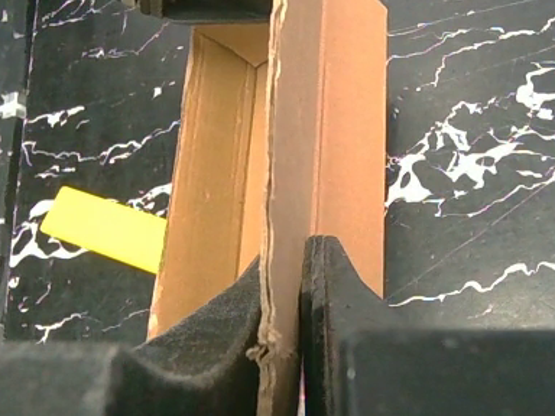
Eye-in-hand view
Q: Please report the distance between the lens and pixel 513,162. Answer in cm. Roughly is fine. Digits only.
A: 28
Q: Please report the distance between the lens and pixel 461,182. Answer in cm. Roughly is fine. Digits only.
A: 29
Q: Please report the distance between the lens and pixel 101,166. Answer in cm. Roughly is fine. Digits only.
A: 36
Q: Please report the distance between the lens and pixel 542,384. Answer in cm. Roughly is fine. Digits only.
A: 3
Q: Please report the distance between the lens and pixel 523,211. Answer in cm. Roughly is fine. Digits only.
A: 27
